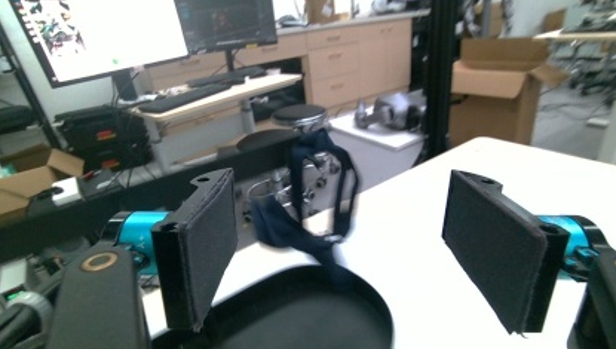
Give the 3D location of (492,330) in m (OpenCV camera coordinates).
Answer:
(0.173, 0.147, 0.300)

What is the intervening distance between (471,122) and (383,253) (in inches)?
78.20

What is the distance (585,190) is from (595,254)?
0.55m

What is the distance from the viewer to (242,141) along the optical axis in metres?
1.52

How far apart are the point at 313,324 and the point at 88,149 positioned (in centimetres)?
267.8

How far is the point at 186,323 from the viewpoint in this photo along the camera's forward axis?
0.239ft

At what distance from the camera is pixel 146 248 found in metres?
0.08

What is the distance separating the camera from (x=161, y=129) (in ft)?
5.47

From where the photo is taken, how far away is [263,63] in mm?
2610

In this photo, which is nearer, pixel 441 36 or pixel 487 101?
pixel 441 36

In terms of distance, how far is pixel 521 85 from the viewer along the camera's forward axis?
169.7 centimetres

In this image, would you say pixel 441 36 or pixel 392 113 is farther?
pixel 392 113

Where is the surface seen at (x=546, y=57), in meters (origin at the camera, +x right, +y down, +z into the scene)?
(1.293, -0.635, 1.726)

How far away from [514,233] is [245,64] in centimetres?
266.0

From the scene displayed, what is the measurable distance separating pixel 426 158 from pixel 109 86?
253.8 centimetres

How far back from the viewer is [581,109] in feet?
9.22

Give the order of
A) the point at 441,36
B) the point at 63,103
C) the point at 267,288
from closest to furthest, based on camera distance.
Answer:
the point at 267,288 < the point at 441,36 < the point at 63,103

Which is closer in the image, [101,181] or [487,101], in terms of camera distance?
[101,181]

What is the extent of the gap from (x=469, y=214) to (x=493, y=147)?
0.71 meters

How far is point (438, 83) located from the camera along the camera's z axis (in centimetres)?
141.1

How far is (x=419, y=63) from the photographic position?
353.2cm

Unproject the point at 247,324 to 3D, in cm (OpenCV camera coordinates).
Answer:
(-6.4, 15.7, 33.5)

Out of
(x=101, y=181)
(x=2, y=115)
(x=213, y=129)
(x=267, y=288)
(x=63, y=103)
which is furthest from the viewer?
(x=63, y=103)
